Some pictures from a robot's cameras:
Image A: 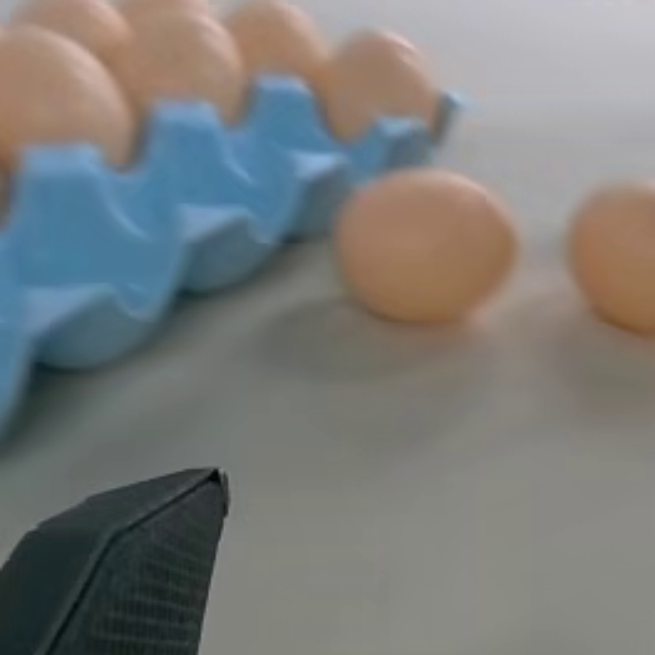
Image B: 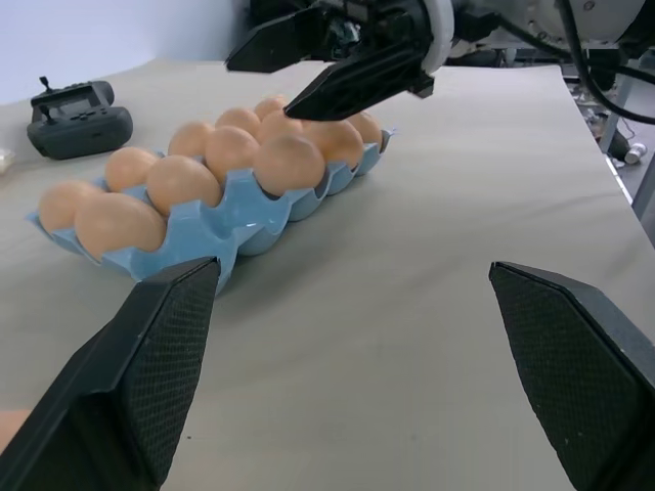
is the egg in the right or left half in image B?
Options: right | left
left
